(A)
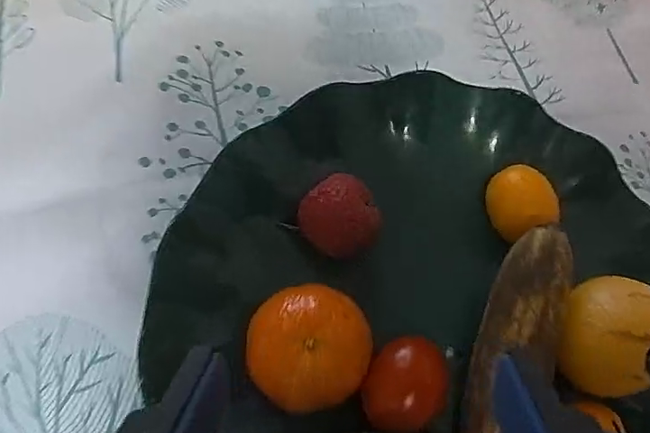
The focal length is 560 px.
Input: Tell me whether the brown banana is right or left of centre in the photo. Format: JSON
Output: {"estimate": "right"}
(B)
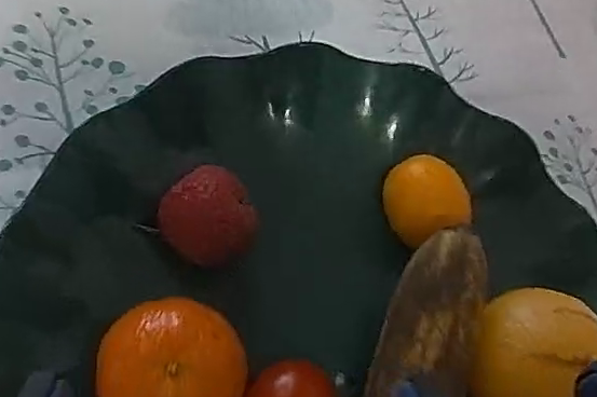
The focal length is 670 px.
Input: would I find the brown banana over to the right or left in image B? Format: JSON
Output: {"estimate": "right"}
